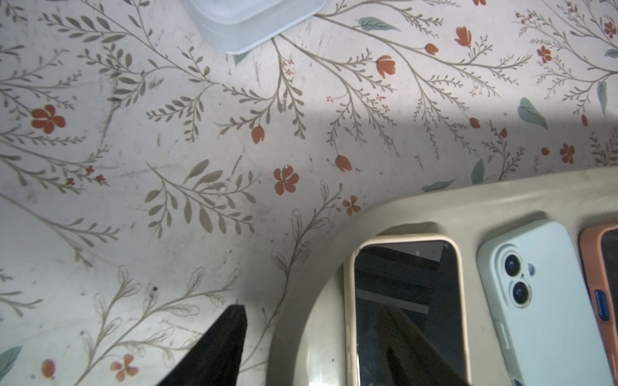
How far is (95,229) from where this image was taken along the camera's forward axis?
4.49 inches

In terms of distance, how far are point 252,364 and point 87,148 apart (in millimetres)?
144

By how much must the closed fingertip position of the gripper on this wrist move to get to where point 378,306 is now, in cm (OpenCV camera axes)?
(4.0, 1.1, 2.9)

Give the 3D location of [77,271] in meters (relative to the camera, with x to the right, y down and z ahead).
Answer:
(-0.119, 0.038, 0.111)

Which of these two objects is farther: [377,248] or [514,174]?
[514,174]

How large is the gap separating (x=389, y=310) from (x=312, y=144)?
9.5 centimetres

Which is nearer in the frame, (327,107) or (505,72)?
(327,107)

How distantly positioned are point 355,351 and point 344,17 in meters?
0.199

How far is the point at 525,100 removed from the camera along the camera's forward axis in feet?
0.577

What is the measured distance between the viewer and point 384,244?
0.418 ft

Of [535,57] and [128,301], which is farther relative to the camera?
[535,57]

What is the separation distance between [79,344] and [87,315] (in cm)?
1.3

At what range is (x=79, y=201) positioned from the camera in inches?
4.48

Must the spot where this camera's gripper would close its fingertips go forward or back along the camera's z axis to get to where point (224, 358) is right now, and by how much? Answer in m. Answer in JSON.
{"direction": "back", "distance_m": 0.021}

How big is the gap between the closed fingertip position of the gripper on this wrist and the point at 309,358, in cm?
5.3

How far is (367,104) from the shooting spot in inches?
5.88

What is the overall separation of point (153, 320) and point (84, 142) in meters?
0.097

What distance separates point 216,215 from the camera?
4.95 inches

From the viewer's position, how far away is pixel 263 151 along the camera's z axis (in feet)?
0.439

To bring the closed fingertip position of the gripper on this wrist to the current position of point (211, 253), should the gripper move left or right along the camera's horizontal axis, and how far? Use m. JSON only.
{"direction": "left", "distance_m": 0.055}

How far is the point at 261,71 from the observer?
0.450 ft

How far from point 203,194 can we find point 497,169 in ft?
0.690

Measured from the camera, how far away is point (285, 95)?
0.139m

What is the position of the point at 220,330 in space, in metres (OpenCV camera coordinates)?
(-0.031, 0.045, 0.076)

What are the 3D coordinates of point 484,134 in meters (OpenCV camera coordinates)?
(0.135, -0.042, 0.166)
